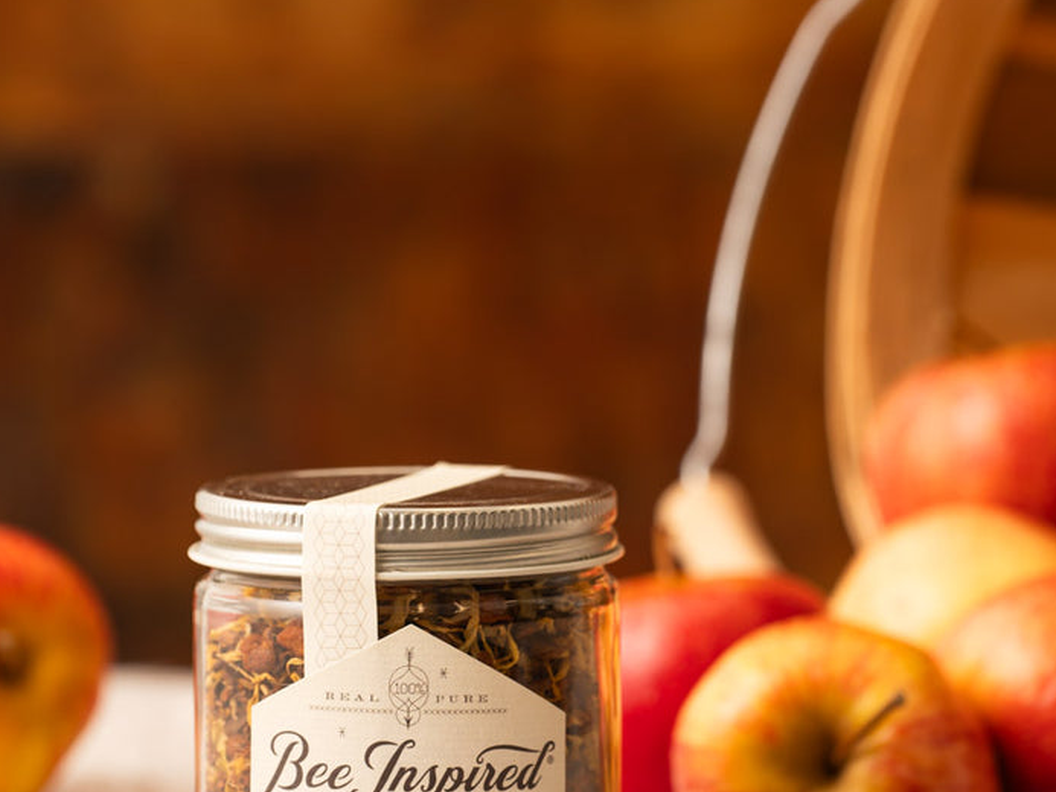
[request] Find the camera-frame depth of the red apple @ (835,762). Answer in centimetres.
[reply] Estimated at 62.5 cm.
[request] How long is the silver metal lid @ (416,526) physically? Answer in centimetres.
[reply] Somewhere around 7.0 cm.
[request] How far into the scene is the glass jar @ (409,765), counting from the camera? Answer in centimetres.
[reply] Somewhere near 53.3 cm.
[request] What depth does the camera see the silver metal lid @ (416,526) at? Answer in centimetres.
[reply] About 53.7 cm from the camera.
